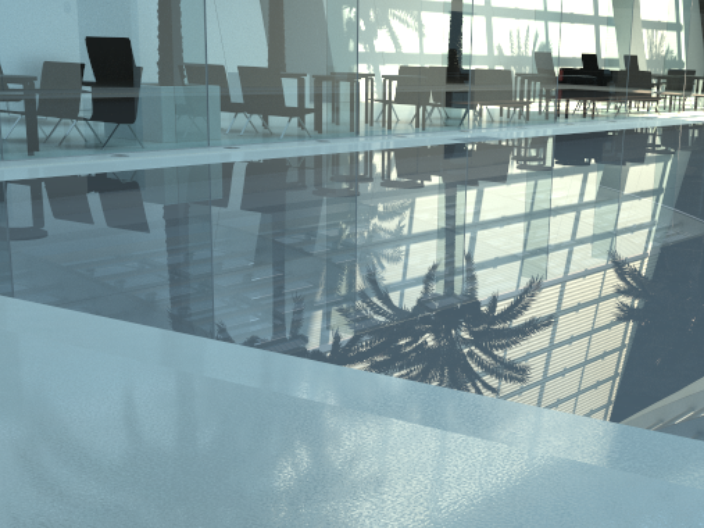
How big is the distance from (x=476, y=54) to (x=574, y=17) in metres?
3.20

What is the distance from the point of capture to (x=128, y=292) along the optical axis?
255 inches

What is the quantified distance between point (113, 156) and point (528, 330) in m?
8.29

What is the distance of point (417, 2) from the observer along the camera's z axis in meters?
17.6

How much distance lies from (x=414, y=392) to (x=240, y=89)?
1072 centimetres

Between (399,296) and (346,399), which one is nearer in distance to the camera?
(346,399)

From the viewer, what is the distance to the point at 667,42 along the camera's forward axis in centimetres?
2463

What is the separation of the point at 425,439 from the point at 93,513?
1147 mm

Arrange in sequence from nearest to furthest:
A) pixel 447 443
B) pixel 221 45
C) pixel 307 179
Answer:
pixel 447 443 → pixel 307 179 → pixel 221 45

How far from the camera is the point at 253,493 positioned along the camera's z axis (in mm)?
3450

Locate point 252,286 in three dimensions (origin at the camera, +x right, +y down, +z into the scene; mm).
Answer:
(-536, 133, 6684)

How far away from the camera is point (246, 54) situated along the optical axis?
49.1ft

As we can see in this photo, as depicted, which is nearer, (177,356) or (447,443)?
(447,443)

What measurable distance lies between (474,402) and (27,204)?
19.7 ft

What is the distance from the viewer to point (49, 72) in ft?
41.8

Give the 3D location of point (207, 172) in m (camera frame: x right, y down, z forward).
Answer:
(-1.40, -0.86, 12.31)

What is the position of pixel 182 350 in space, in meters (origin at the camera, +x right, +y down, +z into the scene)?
(-0.71, 0.37, 5.21)

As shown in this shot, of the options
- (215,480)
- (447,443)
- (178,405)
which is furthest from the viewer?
(178,405)

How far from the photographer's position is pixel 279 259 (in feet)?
24.8

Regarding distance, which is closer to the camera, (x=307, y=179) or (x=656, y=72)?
(x=307, y=179)

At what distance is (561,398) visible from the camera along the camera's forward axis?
182 inches

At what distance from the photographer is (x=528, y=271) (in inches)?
288

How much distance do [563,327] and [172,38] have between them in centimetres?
911
